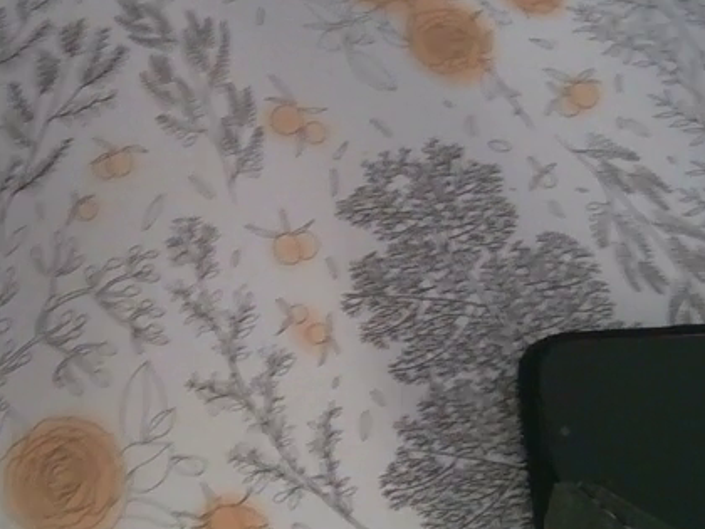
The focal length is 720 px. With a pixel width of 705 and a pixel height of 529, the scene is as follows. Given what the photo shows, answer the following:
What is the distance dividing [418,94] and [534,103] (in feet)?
0.137

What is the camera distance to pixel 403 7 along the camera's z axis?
0.902 feet

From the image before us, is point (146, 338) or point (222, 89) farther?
point (222, 89)

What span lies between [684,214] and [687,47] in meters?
0.065

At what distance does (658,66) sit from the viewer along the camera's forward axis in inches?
11.17

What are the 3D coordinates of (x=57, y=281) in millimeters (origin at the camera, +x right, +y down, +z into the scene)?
(-98, 6, 229)

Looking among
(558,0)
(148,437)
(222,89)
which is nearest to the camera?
(148,437)

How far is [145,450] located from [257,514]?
4.0cm

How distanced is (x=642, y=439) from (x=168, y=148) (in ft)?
0.588

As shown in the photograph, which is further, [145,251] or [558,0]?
[558,0]

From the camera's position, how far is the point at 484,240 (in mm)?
255

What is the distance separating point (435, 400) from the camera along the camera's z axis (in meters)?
0.239

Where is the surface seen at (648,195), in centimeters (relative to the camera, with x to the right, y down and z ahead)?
(10.1, -2.4, 26.9)

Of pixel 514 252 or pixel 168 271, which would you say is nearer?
pixel 168 271

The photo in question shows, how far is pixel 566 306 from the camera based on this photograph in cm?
25.4

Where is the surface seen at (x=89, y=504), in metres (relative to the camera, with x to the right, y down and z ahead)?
(-0.082, 0.075, 0.213)

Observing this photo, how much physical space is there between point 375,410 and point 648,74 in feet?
0.523

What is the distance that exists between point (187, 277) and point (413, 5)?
5.22 inches

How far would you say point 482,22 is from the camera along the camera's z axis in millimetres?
278

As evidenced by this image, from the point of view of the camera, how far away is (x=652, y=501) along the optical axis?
23.3 centimetres

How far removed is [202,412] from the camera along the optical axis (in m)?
0.226

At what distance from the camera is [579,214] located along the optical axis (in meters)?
0.263

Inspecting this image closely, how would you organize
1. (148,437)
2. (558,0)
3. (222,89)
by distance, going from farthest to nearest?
(558,0) > (222,89) > (148,437)
